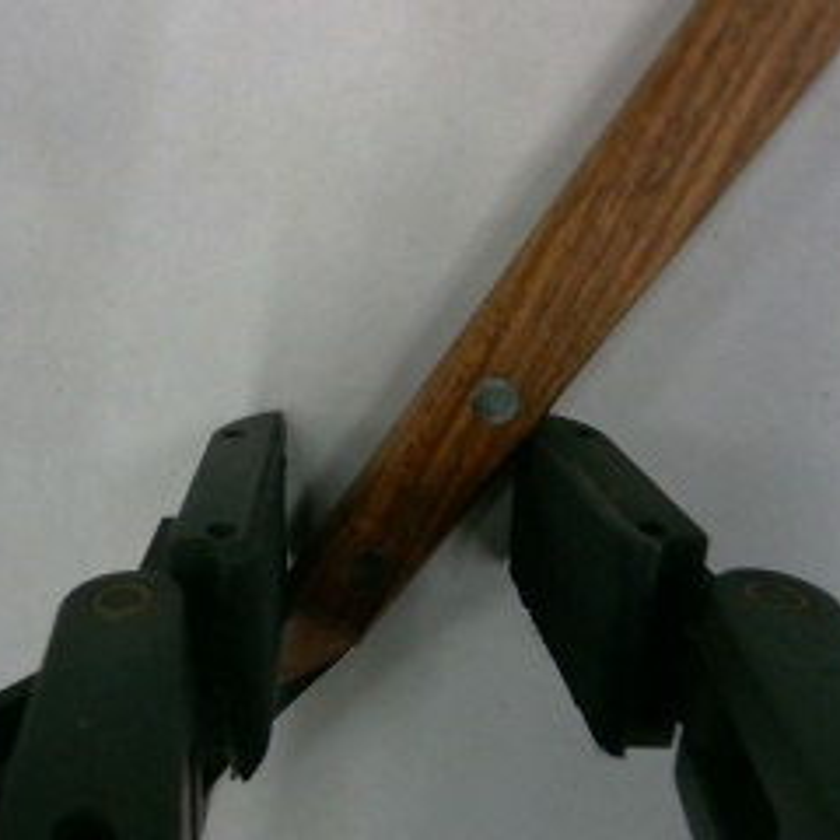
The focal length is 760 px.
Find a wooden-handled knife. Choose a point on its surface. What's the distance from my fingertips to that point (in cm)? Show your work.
Where the fingertips would meet: pixel (404, 470), depth ≈ 11.4 cm
Wooden-handled knife: pixel (750, 50), depth ≈ 8.6 cm
Forward = object depth − fingertip depth = 8.6 − 11.4 = -2.8 cm
Right of the fingertips ≈ 3.7 cm
Down from the fingertips ≈ -4.9 cm
Distance = √(forward² + right² + down²) = √((-2.8)² + 3.7² + (-4.9)²) = 6.7 cm
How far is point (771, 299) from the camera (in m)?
0.103
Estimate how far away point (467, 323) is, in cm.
10.4
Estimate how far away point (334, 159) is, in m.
0.100
